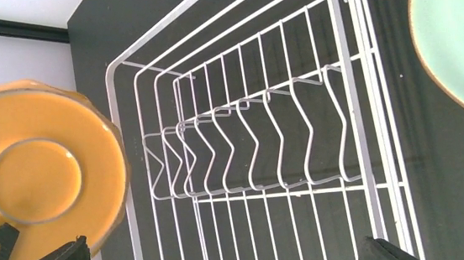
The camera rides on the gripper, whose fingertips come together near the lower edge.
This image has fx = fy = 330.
| vertical aim offset for the pale green plate at 448,7, gripper frame (inches) | up: 2 |
| lateral move to align with the pale green plate at 448,7 (inches) | right: 6 |
| the orange plate at 40,167 L/R of the jaws | left |
| jaw tips to the pale green plate at 448,7 forward along the approach axis (inches) | 7 |
